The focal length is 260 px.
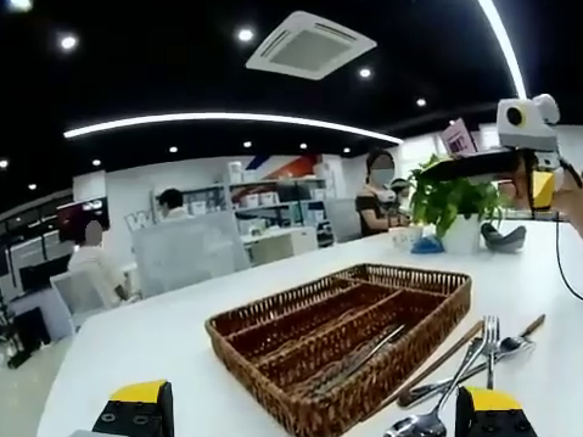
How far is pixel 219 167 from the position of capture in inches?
195.65

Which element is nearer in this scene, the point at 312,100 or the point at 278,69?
the point at 278,69

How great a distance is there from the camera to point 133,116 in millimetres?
2850

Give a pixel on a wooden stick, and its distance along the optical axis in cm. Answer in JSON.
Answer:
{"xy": [438, 362], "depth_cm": 21.1}

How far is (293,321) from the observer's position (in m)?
0.333

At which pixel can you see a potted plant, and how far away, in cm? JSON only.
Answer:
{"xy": [455, 203], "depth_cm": 63.4}

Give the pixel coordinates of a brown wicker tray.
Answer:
(279, 384)

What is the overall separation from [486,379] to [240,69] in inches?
124.38

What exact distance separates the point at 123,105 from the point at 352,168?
4.842 m

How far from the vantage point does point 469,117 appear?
142.88 inches

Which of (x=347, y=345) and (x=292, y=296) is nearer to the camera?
(x=347, y=345)

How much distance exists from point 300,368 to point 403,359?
0.353ft

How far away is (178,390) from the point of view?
0.779 ft

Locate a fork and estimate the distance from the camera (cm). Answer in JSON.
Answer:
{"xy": [489, 340], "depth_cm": 21.2}

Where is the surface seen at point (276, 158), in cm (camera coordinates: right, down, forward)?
(-32.5, -128.8, 543.4)

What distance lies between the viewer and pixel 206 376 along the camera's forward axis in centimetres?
26.7

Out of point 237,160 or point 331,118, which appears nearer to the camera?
point 331,118

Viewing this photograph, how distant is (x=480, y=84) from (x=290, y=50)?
2829mm

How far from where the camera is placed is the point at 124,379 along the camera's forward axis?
0.845 ft

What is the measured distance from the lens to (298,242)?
10.262ft

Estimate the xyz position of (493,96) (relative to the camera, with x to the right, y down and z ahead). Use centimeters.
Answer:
(314.7, -221.7, 289.3)
